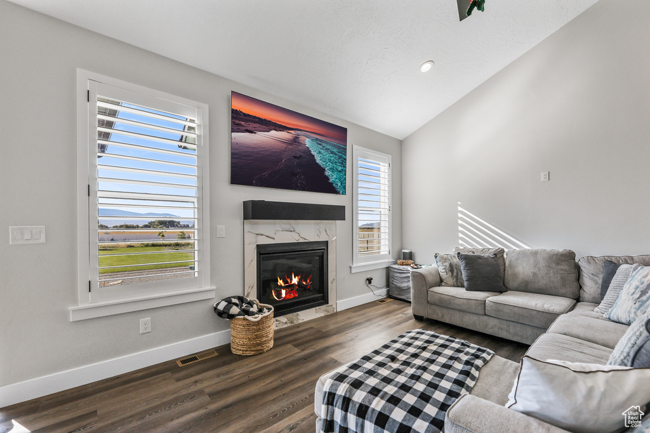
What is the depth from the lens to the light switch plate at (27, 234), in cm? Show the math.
Edges: (9, 235), (45, 234)
Physical span across the line of sight ≈ 24.0 cm
Apparent span = √((45 − 9)² + (235 − 234)²) = 36 px
Focal length ≈ 300 px
Depth = focal length × physical span ÷ apparent span = 300 × 24.0 ÷ 36 = 200.0 cm
